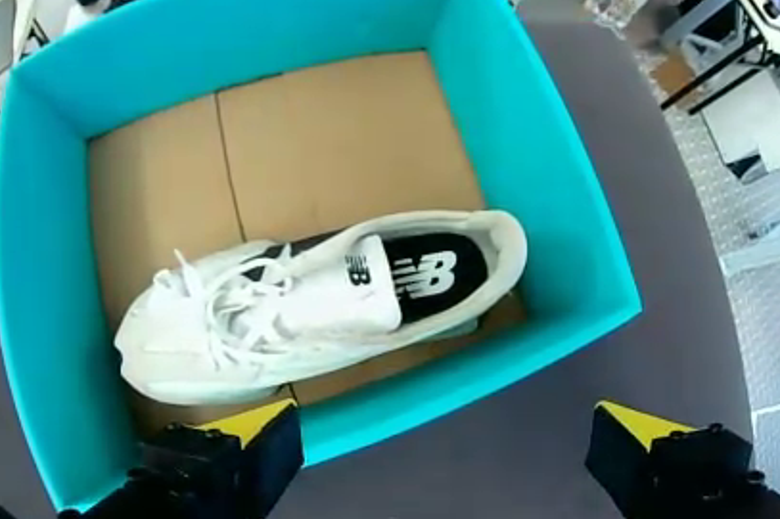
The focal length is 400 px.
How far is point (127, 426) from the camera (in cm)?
22.1
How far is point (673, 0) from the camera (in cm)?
195.2
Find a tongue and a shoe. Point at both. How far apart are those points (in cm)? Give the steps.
Tongue: at (340, 297), depth ≈ 21.1 cm
Shoe: at (259, 316), depth ≈ 20.7 cm
Offset in the image plane ≈ 4.9 cm
Depth offset = 21.1 - 20.7 = 0.4 cm
Distance = sqrt(offset in the image plane^2 + depth offset^2) = sqrt(4.9^2 + 0.4^2) = 4.9 cm
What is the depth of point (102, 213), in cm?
25.4
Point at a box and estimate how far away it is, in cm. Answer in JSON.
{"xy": [248, 25], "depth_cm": 24.4}
